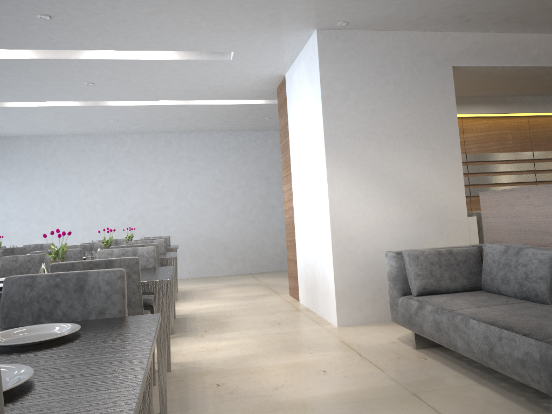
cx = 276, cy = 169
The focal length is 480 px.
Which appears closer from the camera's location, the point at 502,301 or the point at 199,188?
the point at 502,301

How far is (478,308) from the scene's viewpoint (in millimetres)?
2604

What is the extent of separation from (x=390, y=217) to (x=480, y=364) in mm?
1499

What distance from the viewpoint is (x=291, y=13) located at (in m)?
3.77

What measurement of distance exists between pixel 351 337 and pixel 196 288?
12.0 ft

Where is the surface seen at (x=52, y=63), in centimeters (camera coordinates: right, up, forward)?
(-214, 101, 455)

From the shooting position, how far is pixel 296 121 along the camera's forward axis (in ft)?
16.1

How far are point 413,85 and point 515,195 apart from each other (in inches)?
55.2

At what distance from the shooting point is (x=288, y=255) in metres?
5.58

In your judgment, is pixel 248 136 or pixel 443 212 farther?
pixel 248 136

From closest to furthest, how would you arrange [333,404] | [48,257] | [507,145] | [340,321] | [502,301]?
[333,404] → [502,301] → [48,257] → [340,321] → [507,145]

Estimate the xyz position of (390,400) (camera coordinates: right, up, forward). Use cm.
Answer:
(54, -110, 227)

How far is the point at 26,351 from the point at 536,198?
9.82ft

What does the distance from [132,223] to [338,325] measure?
5.06 meters

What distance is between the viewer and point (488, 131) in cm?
576

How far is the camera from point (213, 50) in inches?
176

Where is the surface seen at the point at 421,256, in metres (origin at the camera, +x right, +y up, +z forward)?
(0.97, -0.58, 3.18)

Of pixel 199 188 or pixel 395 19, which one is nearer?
pixel 395 19

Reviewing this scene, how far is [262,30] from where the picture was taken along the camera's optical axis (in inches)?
160

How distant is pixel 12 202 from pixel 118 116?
2509mm

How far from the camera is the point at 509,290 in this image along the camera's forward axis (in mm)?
2833

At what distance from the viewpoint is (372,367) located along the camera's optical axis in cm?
278

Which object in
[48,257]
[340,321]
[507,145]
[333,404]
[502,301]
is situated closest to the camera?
[333,404]
